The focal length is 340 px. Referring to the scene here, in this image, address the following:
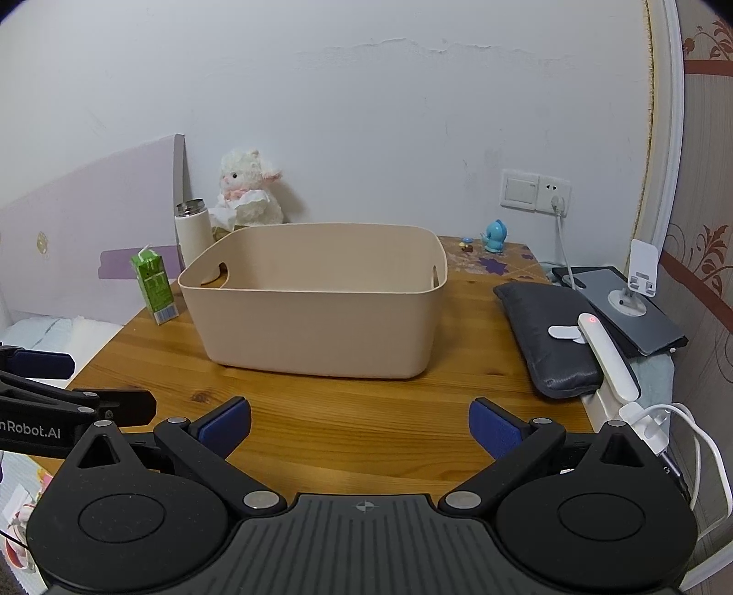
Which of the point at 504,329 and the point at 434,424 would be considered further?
the point at 504,329

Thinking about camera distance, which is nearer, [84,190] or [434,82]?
[434,82]

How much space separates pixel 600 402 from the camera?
0.29 m

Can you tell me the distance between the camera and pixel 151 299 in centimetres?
45.7

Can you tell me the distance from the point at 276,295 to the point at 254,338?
68 mm

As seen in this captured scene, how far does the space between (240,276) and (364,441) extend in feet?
1.05

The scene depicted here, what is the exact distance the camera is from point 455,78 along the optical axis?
22.64 inches

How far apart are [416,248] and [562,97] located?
0.54 meters

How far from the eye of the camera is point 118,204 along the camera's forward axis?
0.75 m

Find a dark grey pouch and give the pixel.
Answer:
(544, 336)

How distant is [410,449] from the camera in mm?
302

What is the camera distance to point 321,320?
0.33 metres

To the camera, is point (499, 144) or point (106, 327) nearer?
point (499, 144)

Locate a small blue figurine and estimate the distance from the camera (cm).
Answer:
[495,237], 67.8 cm

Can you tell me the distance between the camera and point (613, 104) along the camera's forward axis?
1.682 ft

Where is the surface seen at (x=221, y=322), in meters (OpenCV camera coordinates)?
(-0.152, 0.002, 0.345)

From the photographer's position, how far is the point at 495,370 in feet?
1.27

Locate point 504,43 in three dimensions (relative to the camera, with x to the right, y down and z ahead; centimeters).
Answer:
(30.0, -59.4, 50.4)

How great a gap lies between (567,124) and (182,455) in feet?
2.81
